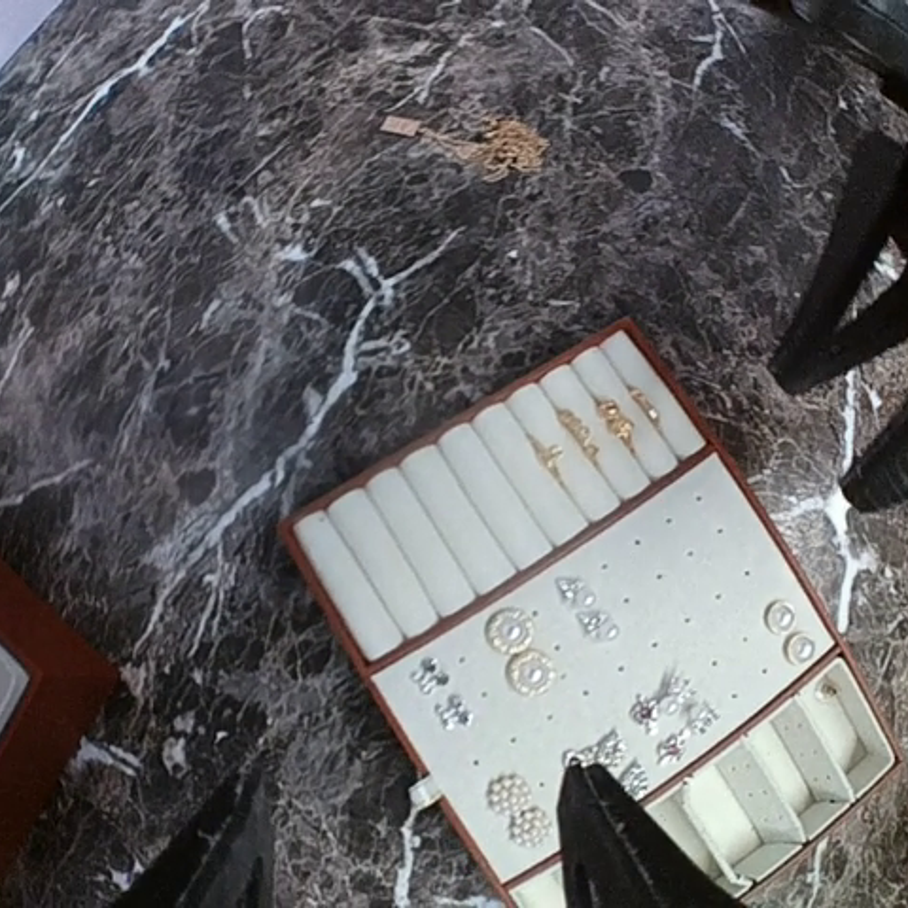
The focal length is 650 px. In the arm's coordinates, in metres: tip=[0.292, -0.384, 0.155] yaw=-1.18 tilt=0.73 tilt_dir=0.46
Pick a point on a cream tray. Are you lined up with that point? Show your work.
Cream tray: pixel (558, 581)
Going straight down, the gripper lands at: (440, 726)
Offset right in the image ≈ 0.042 m
Offset up in the image ≈ 0.047 m
Image right, in the arm's axes = (cos(yaw), sin(yaw)) = (cos(-1.18), sin(-1.18)) = (0.381, -0.925)
Image up, in the arm's axes = (-sin(yaw), cos(yaw)) = (0.925, 0.381)
Move = offset right · image right + offset up · image up = 0.042 · (0.381, -0.925) + 0.047 · (0.925, 0.381) = (0.059, -0.021) m
Target = tip + move = (0.292, -0.384) + (0.059, -0.021) = (0.351, -0.405) m
Length of the move = √(0.059² + (-0.021)²) = 0.063 m
Lined up (within 0.02 m)? 0.063 ≥ 0.02, so no
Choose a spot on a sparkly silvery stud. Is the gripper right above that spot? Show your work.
Sparkly silvery stud: pixel (782, 615)
Going straight down, the gripper lands at: (440, 726)
Offset right in the image ≈ 0.124 m
Offset up in the image ≈ 0.028 m
Image right, in the arm's axes = (cos(yaw), sin(yaw)) = (cos(-1.18), sin(-1.18)) = (0.381, -0.925)
Image up, in the arm's axes = (-sin(yaw), cos(yaw)) = (0.925, 0.381)
Move = offset right · image right + offset up · image up = 0.124 · (0.381, -0.925) + 0.028 · (0.925, 0.381) = (0.073, -0.104) m
Target = tip + move = (0.292, -0.384) + (0.073, -0.104) = (0.365, -0.488) m
Length of the move = √(0.073² + (-0.104)²) = 0.127 m
Lined up (within 0.02 m)? 0.127 ≥ 0.02, so no
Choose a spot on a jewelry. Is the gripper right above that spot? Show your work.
Jewelry: pixel (507, 628)
Going straight down, the gripper lands at: (440, 726)
Offset right in the image ≈ 0.024 m
Offset up in the image ≈ 0.031 m
Image right, in the arm's axes = (cos(yaw), sin(yaw)) = (cos(-1.18), sin(-1.18)) = (0.381, -0.925)
Image up, in the arm's axes = (-sin(yaw), cos(yaw)) = (0.925, 0.381)
Move = offset right · image right + offset up · image up = 0.024 · (0.381, -0.925) + 0.031 · (0.925, 0.381) = (0.038, -0.010) m
Target = tip + move = (0.292, -0.384) + (0.038, -0.010) = (0.330, -0.394) m
Length of the move = √(0.038² + (-0.010)²) = 0.039 m
Lined up (within 0.02 m)? 0.039 ≥ 0.02, so no
